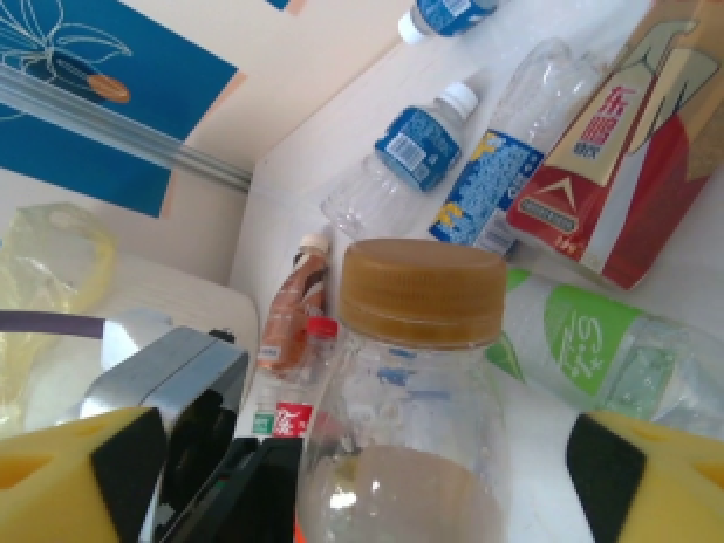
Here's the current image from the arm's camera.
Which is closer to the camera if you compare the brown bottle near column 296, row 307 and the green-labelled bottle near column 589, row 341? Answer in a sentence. Between the green-labelled bottle near column 589, row 341 and the brown bottle near column 296, row 307, the nearer to the camera turns out to be the green-labelled bottle.
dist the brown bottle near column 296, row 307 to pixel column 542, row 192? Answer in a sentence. The segment joining the brown bottle near column 296, row 307 and pixel column 542, row 192 has a length of 0.288 m.
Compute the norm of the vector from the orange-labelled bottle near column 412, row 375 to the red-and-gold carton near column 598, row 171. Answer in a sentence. The actual distance between the orange-labelled bottle near column 412, row 375 and the red-and-gold carton near column 598, row 171 is close to 0.159 m.
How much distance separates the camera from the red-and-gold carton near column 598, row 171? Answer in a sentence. The red-and-gold carton near column 598, row 171 appears at a camera distance of 0.207 m.
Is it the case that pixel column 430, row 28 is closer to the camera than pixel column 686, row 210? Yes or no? No.
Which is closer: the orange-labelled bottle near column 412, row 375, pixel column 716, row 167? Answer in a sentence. Out of the orange-labelled bottle near column 412, row 375 and pixel column 716, row 167, closest to the camera is the orange-labelled bottle near column 412, row 375.
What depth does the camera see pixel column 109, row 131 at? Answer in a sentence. The camera's distance to pixel column 109, row 131 comes out to 0.745 m.
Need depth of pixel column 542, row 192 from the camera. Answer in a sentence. The distance between the lens and pixel column 542, row 192 is 0.228 m.
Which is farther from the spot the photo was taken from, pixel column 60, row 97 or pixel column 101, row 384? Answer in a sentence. For pixel column 60, row 97 versus pixel column 101, row 384, the deeper object is pixel column 60, row 97.
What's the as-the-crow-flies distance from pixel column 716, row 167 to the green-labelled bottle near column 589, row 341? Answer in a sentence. As the crow flies, pixel column 716, row 167 to the green-labelled bottle near column 589, row 341 is 0.121 m.
